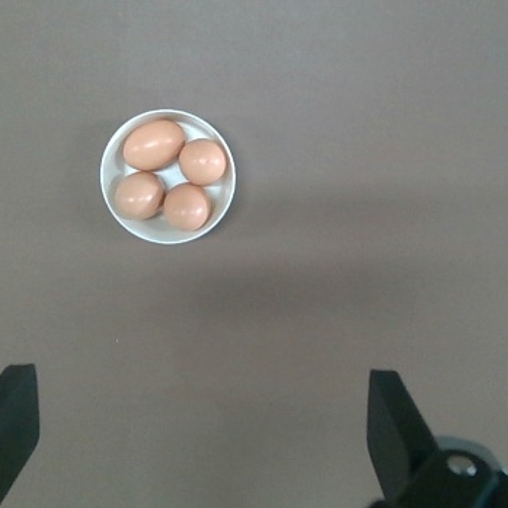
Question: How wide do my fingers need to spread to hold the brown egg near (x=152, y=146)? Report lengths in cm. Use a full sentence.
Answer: The real-world width of the brown egg near (x=152, y=146) is close to 5.6 cm.

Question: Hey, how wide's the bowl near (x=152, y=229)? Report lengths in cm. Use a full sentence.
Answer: From the image, the width of the bowl near (x=152, y=229) is estimated at 12.1 cm.

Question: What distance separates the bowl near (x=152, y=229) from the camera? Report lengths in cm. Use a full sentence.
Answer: The depth of the bowl near (x=152, y=229) is 51.2 cm.

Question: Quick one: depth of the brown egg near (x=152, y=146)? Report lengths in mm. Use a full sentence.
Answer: Along the camera's viewing axis, the brown egg near (x=152, y=146) is 501 mm out.

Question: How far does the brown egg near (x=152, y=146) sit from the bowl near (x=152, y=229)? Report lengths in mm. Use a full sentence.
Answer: The vector from the bowl near (x=152, y=229) to the brown egg near (x=152, y=146) has a length of 75 mm.

